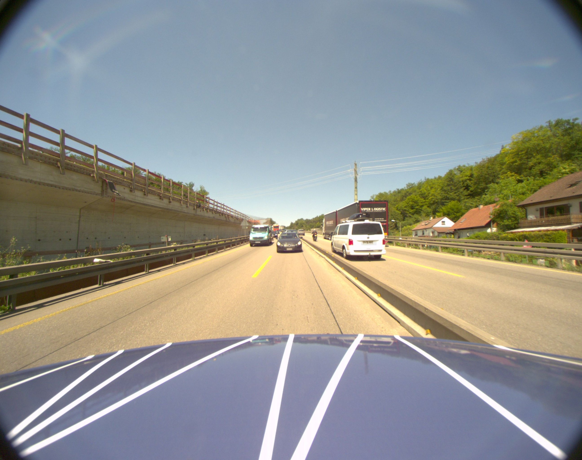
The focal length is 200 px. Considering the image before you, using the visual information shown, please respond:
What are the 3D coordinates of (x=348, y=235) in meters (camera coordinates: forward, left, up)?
(10.39, -2.87, -0.19)

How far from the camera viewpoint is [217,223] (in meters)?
27.8

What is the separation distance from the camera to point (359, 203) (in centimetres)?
1740

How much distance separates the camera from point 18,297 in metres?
4.17

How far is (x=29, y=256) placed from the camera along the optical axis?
22.4 feet

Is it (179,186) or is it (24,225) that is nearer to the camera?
(24,225)

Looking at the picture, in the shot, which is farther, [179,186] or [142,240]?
[179,186]

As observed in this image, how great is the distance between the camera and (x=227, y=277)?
298 inches

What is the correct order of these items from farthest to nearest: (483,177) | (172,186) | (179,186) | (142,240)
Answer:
(483,177), (179,186), (172,186), (142,240)

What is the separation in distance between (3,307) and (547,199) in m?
42.6

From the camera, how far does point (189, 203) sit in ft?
61.1

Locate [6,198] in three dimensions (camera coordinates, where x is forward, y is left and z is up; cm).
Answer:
(702, 981, 117)

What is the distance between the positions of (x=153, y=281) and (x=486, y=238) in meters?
40.6

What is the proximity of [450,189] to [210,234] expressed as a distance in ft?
257

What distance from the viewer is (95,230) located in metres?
10.6

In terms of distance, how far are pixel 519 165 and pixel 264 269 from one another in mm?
88158

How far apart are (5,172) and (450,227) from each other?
223ft

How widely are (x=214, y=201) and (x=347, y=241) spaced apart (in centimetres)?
1899

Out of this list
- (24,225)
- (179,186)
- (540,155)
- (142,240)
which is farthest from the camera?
(540,155)

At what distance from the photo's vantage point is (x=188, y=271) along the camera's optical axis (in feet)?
29.9

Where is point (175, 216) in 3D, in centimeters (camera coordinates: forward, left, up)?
(1708, 974, 129)

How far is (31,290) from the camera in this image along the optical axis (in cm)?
445
